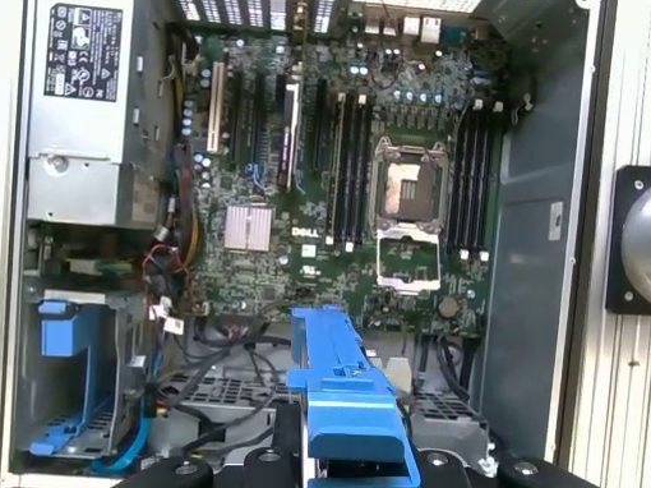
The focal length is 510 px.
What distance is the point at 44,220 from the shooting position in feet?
1.193

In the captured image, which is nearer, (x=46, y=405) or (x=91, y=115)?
(x=91, y=115)

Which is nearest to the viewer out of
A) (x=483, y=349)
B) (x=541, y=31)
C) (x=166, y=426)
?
(x=166, y=426)

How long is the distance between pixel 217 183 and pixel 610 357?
47.0 centimetres

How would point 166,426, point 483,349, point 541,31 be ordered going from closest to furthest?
1. point 166,426
2. point 541,31
3. point 483,349

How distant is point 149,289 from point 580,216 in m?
0.357

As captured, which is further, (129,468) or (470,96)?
(470,96)

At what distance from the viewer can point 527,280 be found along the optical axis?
1.482ft

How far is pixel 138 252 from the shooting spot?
1.594ft

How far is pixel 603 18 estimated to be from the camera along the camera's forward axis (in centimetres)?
38.7

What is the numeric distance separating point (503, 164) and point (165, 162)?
339 millimetres

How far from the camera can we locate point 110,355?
43.1 cm

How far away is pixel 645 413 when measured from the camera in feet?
1.896

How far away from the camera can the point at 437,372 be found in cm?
54.7

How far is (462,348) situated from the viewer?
546 millimetres

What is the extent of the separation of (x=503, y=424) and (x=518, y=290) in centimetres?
12.4

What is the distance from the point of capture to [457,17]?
49.1 centimetres

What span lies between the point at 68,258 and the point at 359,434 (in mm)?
366

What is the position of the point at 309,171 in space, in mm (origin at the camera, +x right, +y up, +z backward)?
(-17, 72, -512)

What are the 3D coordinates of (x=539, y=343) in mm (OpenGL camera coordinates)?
(172, -80, -414)

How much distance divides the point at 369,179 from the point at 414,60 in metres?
0.127

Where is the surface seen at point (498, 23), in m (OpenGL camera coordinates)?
(0.155, 0.198, -0.472)

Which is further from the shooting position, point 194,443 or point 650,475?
point 650,475
